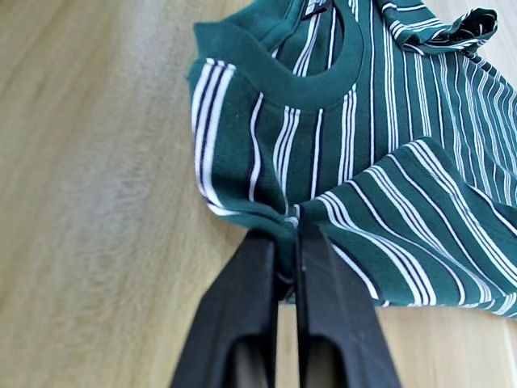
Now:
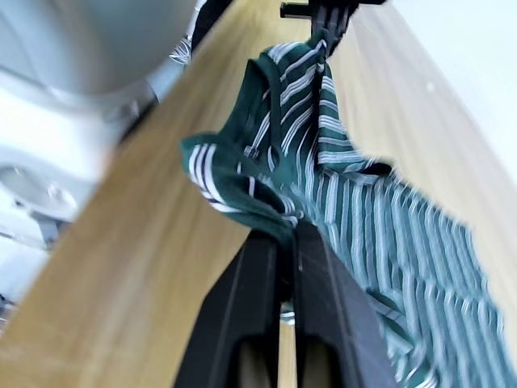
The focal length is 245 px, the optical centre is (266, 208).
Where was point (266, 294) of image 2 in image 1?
on the gripper
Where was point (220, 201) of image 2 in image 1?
moved
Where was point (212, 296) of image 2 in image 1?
on the gripper
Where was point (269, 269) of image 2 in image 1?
on the gripper
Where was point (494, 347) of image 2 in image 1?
out of view
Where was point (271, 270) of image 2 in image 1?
on the gripper
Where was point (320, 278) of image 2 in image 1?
on the gripper
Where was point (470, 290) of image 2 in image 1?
out of view
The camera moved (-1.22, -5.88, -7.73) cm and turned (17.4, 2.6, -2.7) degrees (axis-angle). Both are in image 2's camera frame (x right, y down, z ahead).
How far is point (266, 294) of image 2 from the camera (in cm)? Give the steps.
Same point in image 1: it moves with the camera, so can't triangulate
Depth ~ 6.2 cm
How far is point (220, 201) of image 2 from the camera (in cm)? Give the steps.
Same point in image 1: it moved, so can't triangulate
Depth ~ 7.7 cm
